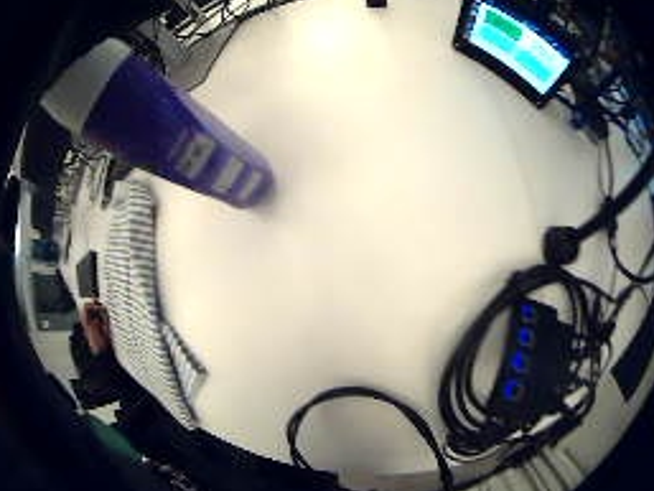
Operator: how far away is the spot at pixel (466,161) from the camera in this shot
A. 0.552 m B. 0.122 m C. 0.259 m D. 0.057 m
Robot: B
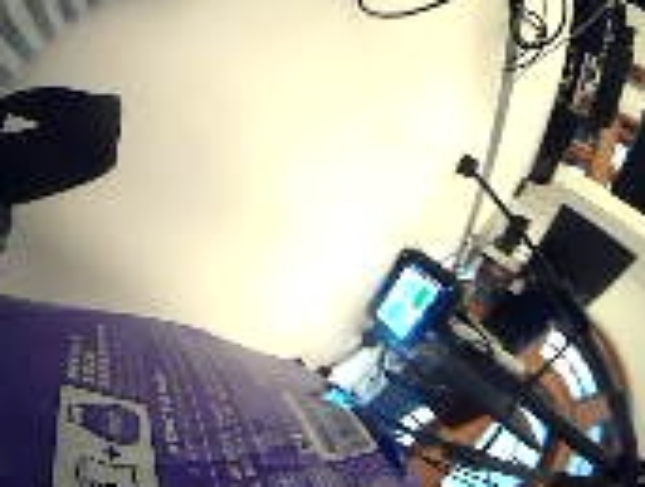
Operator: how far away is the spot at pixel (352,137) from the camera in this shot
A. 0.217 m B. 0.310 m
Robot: A
